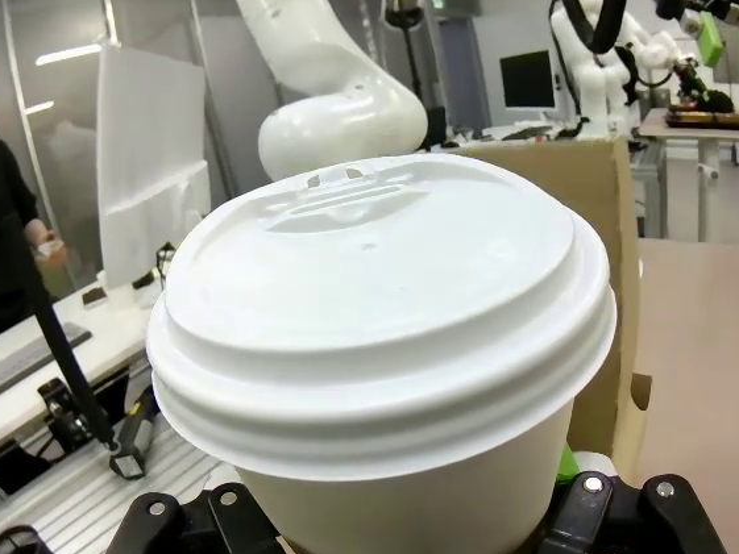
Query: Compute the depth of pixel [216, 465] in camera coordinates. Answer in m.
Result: 0.578 meters
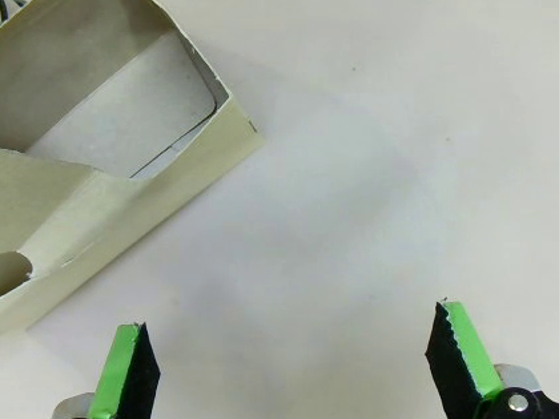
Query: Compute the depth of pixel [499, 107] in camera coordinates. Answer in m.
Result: 0.229 meters
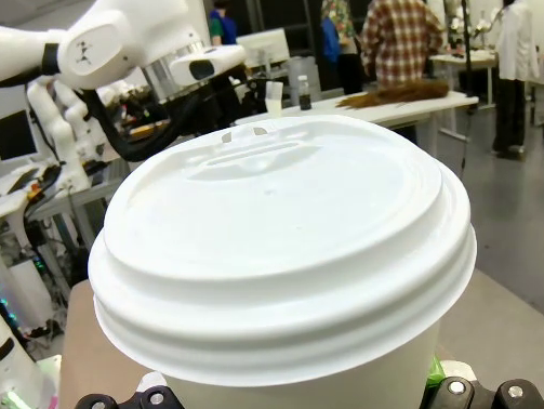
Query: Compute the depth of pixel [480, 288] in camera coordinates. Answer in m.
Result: 1.792 meters
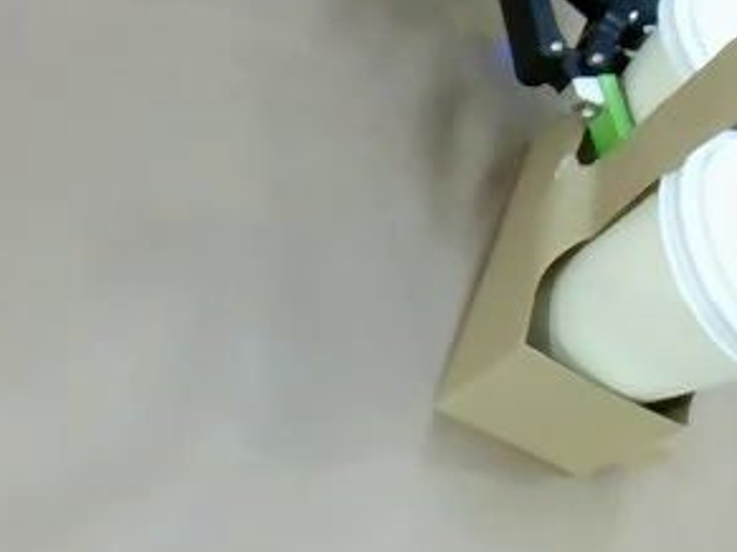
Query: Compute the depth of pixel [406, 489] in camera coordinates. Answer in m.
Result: 0.404 meters
